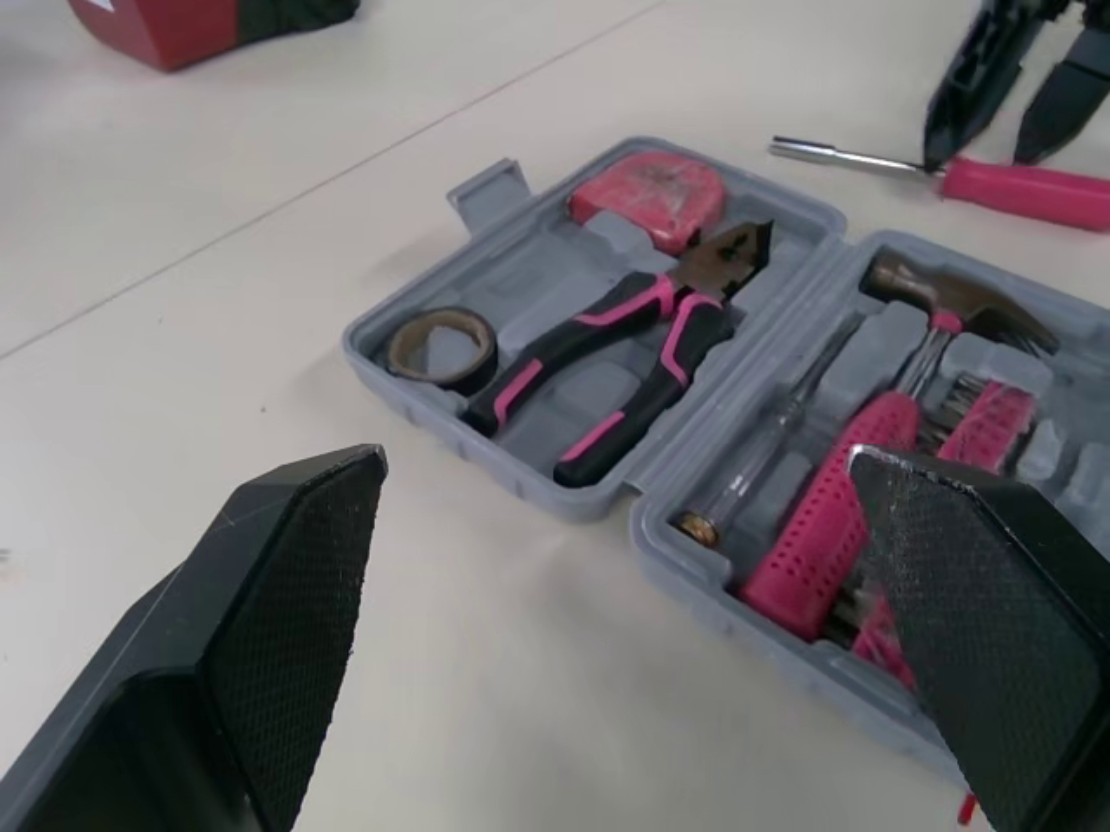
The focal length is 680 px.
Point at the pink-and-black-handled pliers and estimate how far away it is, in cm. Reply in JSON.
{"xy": [691, 295], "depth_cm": 26.4}
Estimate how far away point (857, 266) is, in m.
0.28
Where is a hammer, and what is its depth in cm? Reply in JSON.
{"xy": [791, 588], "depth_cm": 19.0}
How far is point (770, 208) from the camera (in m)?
0.32
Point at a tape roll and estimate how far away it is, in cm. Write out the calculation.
Position in the image: (410, 338)
Edge pixels: (395, 332), (497, 361)
Size in the image = sqrt((497 - 395)**2 + (361 - 332)**2) = 106 px
Physical size ~ 4.2 cm
Depth = focal length * physical size / size in the image = 680 * 4.2 / 106 = 26.9 cm
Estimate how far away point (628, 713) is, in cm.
18.1
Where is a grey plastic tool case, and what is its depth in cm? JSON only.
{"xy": [533, 267], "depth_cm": 29.3}
